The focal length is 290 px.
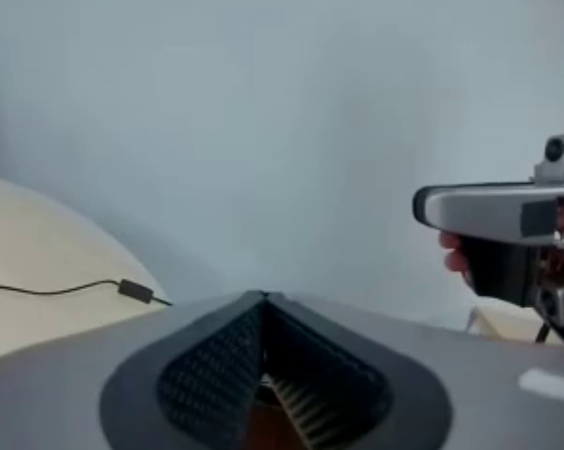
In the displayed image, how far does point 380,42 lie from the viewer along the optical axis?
0.67m

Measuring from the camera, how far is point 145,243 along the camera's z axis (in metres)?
0.92

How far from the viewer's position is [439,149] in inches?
30.74

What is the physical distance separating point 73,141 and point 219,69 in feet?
1.85

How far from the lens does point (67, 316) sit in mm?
367

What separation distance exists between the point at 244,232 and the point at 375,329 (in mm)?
814

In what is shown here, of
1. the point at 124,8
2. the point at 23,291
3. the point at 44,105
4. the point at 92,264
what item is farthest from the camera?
the point at 44,105

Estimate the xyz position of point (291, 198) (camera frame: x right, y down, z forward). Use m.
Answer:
(0.028, -0.077, 0.844)

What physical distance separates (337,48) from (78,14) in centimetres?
84.6

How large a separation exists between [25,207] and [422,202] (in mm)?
711

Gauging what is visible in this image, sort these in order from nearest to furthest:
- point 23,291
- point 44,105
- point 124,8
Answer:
point 23,291 < point 124,8 < point 44,105

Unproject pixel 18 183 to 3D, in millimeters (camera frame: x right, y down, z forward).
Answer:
(-1025, -111, 861)

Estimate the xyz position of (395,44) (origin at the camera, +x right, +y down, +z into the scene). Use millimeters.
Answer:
(331, -487, 673)

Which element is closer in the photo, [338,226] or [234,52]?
[234,52]

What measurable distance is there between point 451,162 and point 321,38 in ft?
1.74

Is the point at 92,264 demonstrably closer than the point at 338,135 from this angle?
Yes

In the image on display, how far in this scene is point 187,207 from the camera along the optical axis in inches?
34.06

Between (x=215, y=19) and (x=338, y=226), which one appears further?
(x=338, y=226)

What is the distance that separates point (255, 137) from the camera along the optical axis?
0.78 metres

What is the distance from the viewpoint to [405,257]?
0.91m

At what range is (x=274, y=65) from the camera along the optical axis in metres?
0.70

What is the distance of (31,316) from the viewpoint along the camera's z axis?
12.94 inches

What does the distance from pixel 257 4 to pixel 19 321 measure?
2.863 feet
